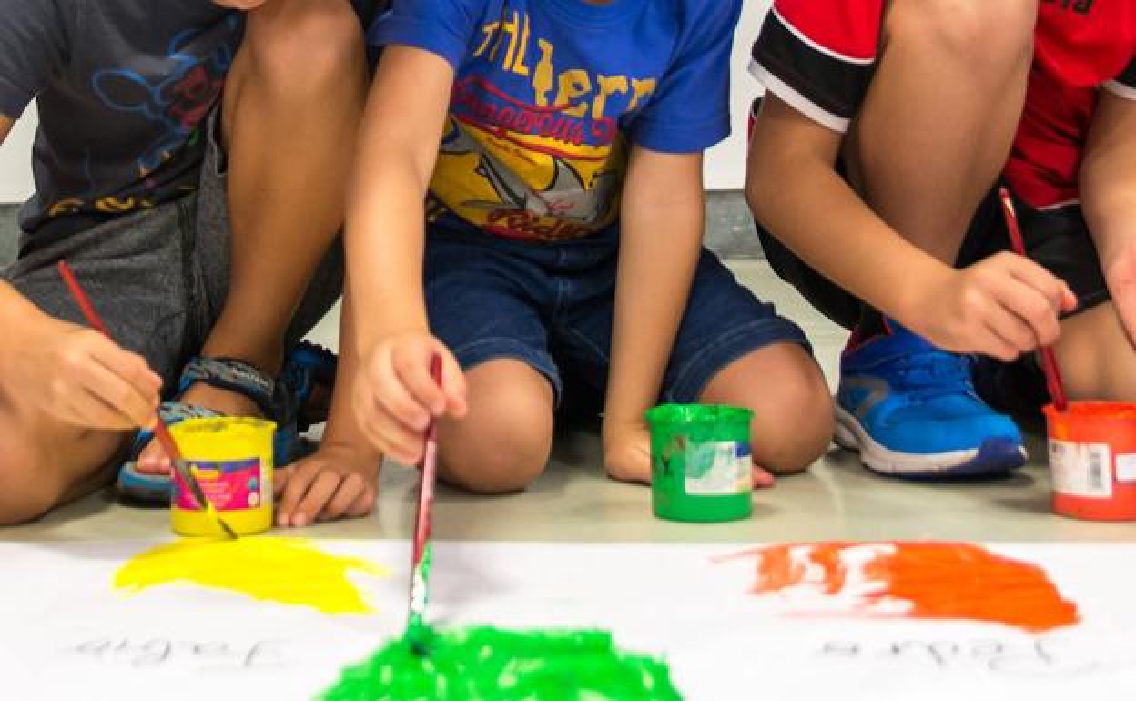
Measured point to point, the paint container located at <224, 474> and the green paint container located at <701, 463> are 1ft apart.
Seen from the camera, of the blue sneaker and the paintbrush located at <425, 536> the further one is the blue sneaker.
